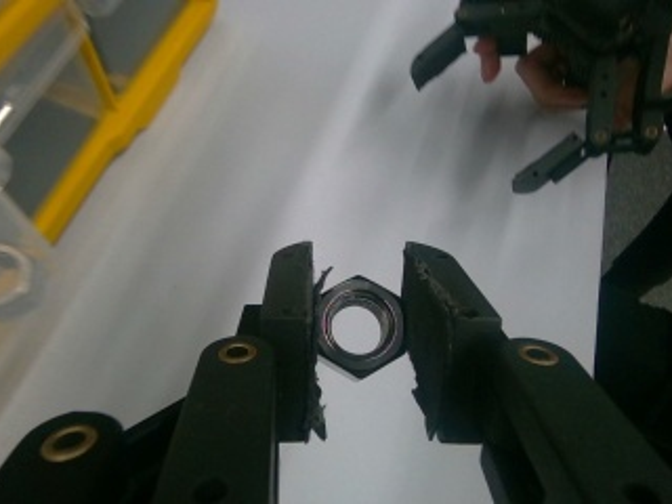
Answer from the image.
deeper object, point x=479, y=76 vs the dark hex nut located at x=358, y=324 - point x=479, y=76
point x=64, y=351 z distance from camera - 25 centimetres
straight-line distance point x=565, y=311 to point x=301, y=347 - 27 centimetres
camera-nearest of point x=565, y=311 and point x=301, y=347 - point x=301, y=347
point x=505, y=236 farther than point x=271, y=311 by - 24 centimetres
